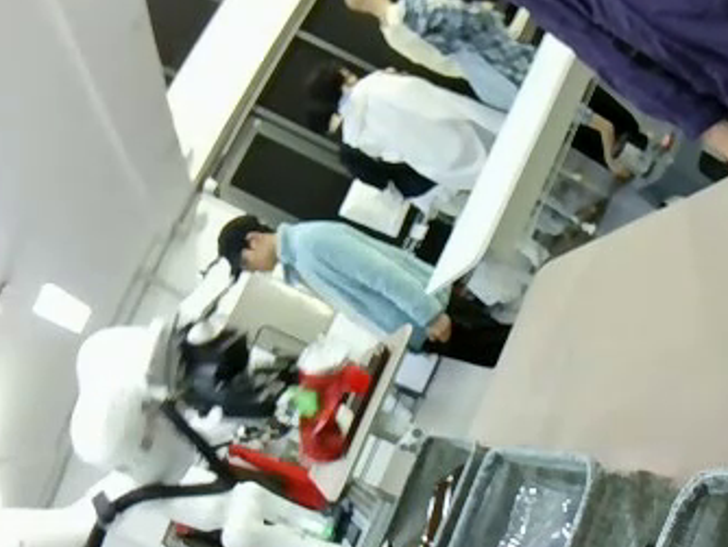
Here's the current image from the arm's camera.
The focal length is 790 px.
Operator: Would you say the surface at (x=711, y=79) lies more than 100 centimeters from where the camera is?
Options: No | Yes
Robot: No
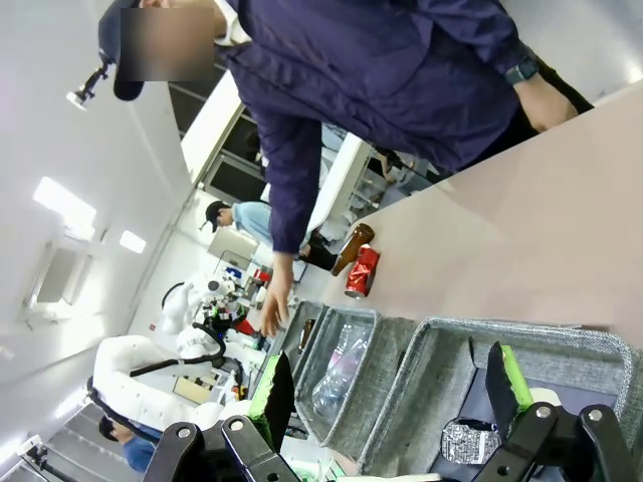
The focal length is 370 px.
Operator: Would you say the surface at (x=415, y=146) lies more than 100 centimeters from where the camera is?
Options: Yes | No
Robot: No
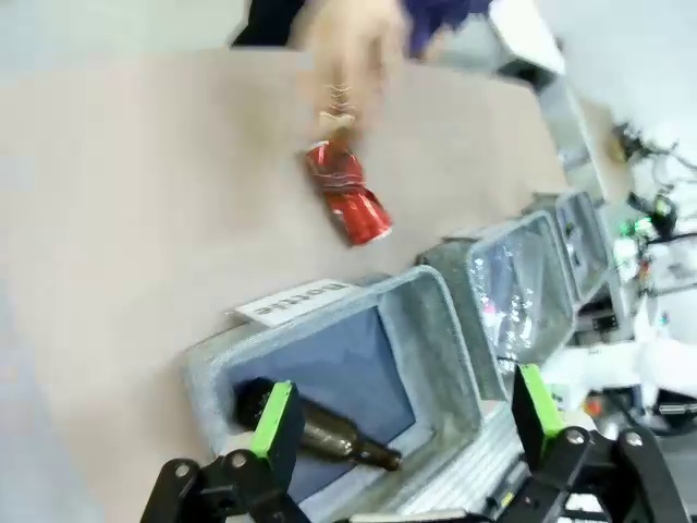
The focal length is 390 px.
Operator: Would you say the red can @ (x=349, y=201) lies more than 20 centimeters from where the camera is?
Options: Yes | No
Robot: Yes
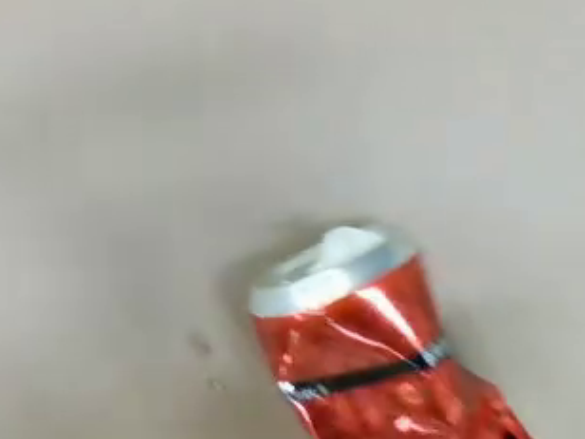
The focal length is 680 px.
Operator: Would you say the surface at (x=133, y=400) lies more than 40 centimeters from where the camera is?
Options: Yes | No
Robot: No
